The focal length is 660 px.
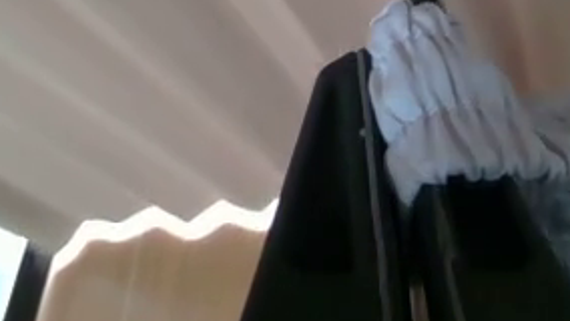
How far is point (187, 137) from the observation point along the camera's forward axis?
1246 mm

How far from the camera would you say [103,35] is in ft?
3.22

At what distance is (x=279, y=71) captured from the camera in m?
1.06

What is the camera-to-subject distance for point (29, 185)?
1.44 metres

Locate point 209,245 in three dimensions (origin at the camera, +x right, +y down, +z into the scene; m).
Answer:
(-0.192, 0.215, 1.707)

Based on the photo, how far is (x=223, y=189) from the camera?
57.07 inches

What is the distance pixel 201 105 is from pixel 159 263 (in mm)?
739

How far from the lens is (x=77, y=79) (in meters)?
1.08

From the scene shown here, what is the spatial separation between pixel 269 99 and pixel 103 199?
56.3cm

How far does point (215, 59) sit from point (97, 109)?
261mm

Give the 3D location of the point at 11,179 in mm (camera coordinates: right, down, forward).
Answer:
(-571, 37, 1405)

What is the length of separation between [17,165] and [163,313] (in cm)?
58.9

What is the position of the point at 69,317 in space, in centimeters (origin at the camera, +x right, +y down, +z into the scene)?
(-57.8, 42.0, 182.9)

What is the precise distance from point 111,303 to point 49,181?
0.49 metres

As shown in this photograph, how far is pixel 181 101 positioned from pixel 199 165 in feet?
0.78

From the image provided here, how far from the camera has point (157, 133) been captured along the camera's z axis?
48.50 inches

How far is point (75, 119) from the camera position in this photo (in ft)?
3.90

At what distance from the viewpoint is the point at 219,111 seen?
116.7 cm
